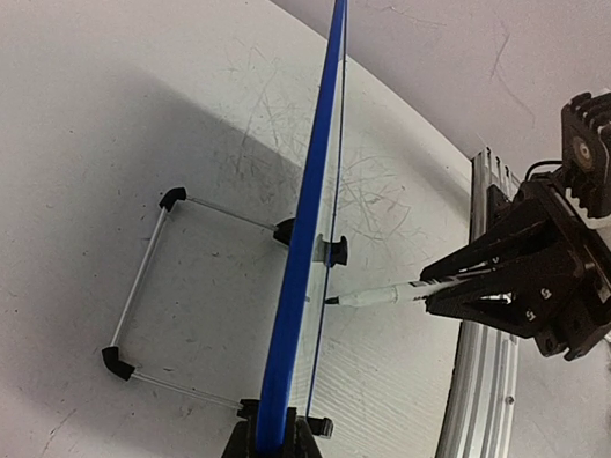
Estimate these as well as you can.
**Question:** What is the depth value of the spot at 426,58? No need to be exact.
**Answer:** 62 cm.

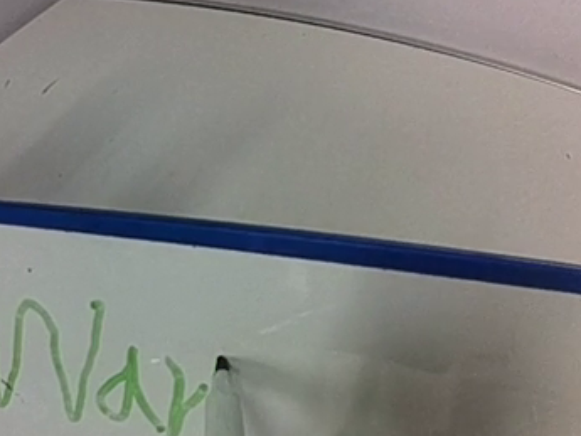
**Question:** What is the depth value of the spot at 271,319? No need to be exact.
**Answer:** 13 cm.

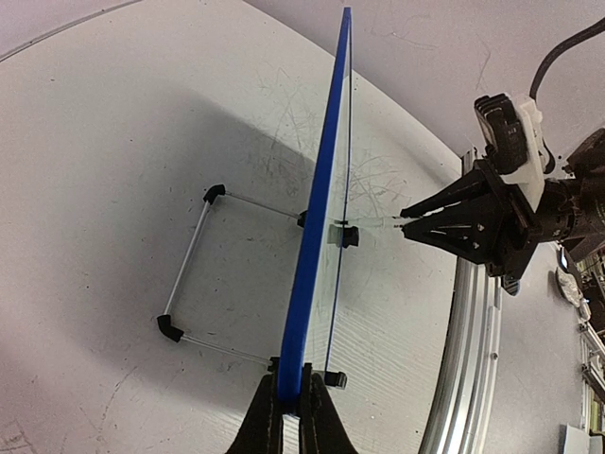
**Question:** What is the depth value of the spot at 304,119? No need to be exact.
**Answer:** 45 cm.

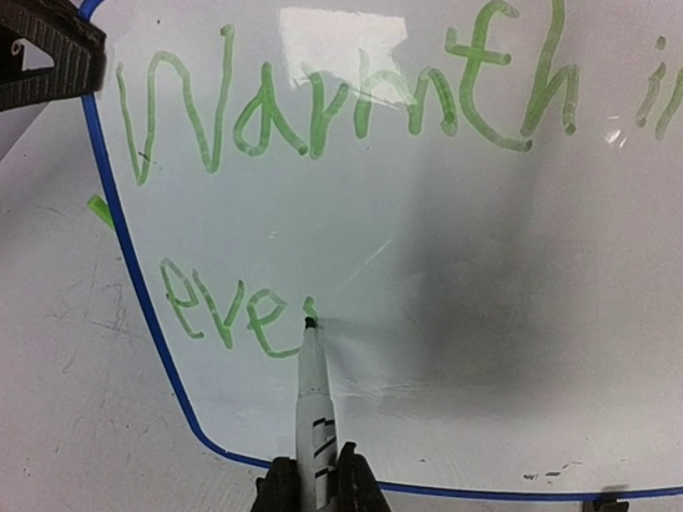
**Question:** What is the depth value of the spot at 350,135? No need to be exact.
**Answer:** 11 cm.

